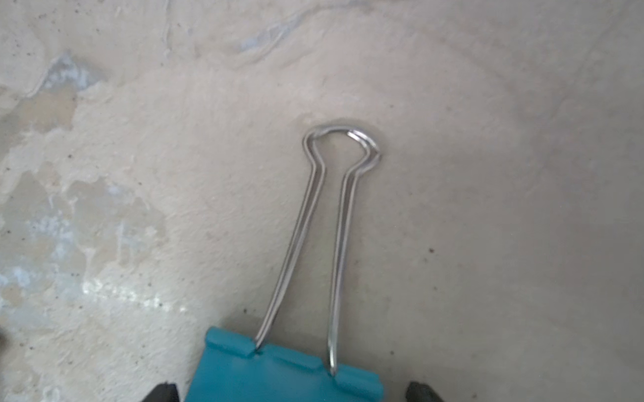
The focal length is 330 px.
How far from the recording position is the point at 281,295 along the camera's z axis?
4.07 inches

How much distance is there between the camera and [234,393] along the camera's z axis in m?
0.086

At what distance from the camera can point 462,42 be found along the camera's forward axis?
0.112 metres

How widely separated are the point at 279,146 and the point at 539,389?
0.103m

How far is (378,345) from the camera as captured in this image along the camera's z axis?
4.02 inches

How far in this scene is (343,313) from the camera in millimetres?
103

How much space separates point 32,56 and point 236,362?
0.405 feet

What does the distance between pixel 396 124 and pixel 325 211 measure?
0.034 meters

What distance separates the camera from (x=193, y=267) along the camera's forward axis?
0.343ft

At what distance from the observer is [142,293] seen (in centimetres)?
10.4

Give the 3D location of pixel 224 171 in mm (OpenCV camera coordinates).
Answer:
(-33, -9, 108)

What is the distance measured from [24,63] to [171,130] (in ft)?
0.202

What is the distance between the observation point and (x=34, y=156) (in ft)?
0.358

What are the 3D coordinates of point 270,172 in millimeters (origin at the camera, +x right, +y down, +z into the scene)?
(-17, -9, 108)

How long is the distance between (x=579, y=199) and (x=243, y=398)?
0.111m

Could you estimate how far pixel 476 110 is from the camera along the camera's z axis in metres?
0.109

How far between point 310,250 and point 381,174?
0.032m

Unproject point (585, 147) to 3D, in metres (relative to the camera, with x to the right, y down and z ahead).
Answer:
(0.078, -0.015, 0.108)
